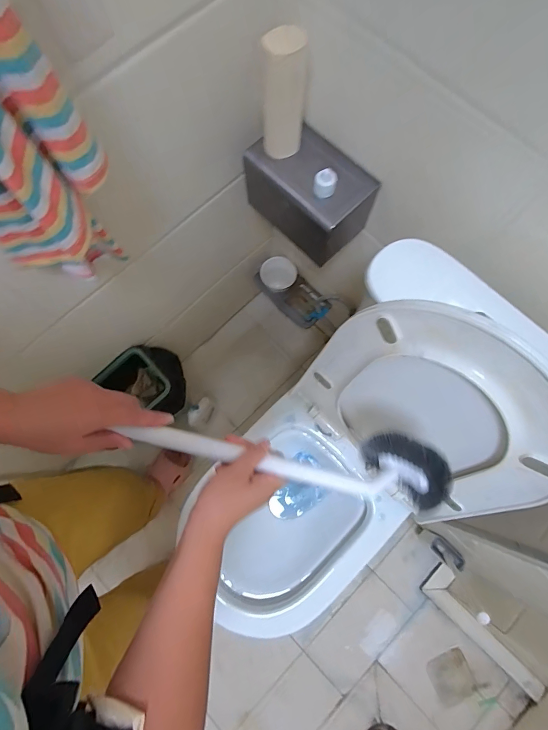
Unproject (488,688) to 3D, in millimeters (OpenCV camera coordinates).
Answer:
(614, 928, 1043)

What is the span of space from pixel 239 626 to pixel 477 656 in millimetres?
830

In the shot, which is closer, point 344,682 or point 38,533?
point 38,533

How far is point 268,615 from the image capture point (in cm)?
72.5

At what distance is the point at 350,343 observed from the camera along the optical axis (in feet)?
1.77

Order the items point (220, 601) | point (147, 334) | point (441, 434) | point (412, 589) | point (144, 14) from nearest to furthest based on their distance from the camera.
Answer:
point (144, 14)
point (441, 434)
point (220, 601)
point (147, 334)
point (412, 589)

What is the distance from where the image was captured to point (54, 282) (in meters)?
0.59

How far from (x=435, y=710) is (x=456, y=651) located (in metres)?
0.17

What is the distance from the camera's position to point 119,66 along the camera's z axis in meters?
0.42

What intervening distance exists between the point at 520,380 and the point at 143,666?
451 mm

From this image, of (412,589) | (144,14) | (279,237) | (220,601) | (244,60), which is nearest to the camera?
(144,14)

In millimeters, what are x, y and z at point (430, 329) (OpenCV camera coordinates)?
(190, -43, 440)

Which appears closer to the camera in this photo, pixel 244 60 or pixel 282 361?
pixel 244 60

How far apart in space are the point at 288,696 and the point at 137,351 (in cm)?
107.2

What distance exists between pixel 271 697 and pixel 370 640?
1.071 feet

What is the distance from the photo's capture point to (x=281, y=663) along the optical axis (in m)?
1.08

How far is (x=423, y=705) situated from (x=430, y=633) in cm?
19.1

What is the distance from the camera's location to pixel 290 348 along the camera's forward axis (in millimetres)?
1237

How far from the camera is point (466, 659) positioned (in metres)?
1.08

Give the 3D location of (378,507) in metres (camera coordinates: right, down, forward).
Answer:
(0.217, 0.296, 0.754)

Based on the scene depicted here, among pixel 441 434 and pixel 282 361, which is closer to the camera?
pixel 441 434

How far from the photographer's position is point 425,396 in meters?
0.56

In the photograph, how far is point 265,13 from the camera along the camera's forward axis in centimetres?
41.7
